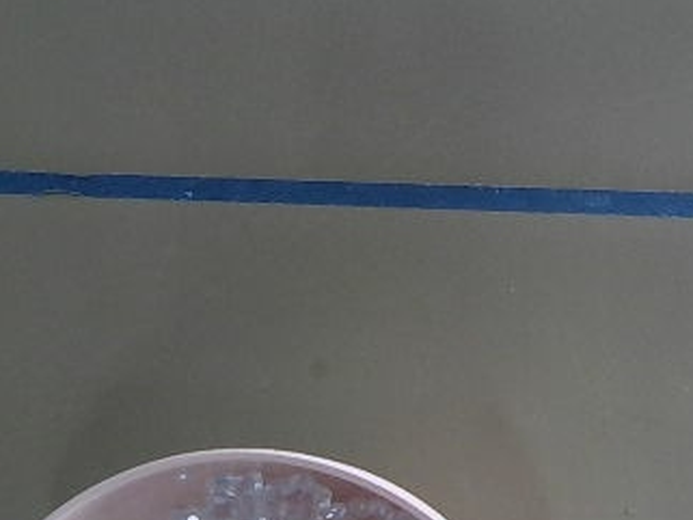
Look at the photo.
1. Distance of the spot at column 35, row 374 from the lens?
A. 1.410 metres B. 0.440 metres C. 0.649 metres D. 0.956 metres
B
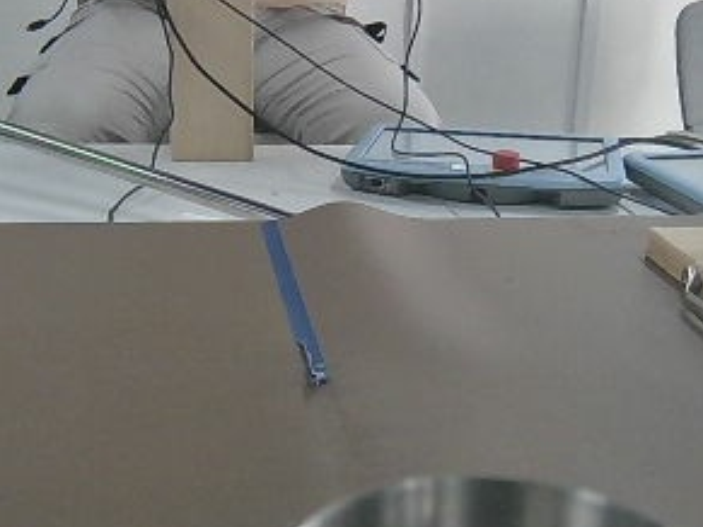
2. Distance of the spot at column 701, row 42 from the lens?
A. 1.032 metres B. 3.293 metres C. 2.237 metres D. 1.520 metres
C
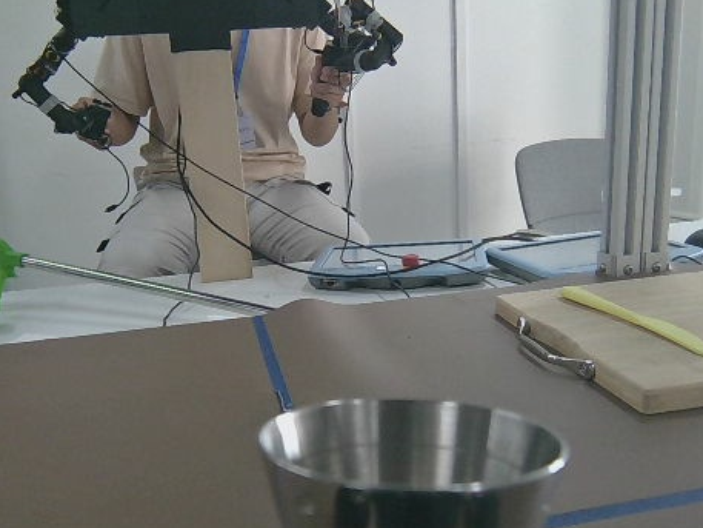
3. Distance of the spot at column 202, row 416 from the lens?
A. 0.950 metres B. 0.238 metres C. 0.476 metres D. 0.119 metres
C
